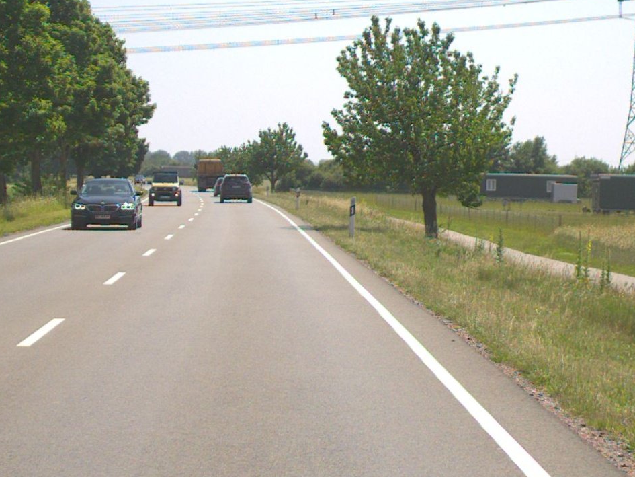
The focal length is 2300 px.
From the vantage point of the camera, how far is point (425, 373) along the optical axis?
17981 mm

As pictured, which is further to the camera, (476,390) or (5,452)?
(476,390)

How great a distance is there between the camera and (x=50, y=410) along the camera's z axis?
15.0 metres

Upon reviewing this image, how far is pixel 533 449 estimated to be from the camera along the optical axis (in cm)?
1307

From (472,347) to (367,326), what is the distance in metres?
2.75

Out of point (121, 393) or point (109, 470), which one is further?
point (121, 393)

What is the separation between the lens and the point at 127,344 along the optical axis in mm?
20922

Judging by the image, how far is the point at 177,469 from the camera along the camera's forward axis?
12096 mm

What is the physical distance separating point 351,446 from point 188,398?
9.34 feet

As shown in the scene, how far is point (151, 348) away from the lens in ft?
66.2

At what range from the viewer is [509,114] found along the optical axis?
228 ft

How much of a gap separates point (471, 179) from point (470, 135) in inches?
52.7

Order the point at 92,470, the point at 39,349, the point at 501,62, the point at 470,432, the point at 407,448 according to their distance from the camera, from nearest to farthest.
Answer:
the point at 92,470 → the point at 407,448 → the point at 470,432 → the point at 39,349 → the point at 501,62

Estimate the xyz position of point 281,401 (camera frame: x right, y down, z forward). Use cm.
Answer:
(-25, 110, 1569)

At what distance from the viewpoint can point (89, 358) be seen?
19137mm

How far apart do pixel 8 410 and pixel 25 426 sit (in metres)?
0.82

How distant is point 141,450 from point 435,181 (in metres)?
56.7

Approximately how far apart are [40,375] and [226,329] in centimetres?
559

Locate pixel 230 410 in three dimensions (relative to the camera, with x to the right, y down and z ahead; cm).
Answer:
(-57, 111, 1504)

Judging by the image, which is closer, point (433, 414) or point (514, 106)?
point (433, 414)

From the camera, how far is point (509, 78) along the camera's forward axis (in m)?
70.8

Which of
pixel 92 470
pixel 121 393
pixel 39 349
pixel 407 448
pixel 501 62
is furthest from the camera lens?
pixel 501 62

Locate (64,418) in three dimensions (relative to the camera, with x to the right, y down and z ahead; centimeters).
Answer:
(-159, 112, 1453)
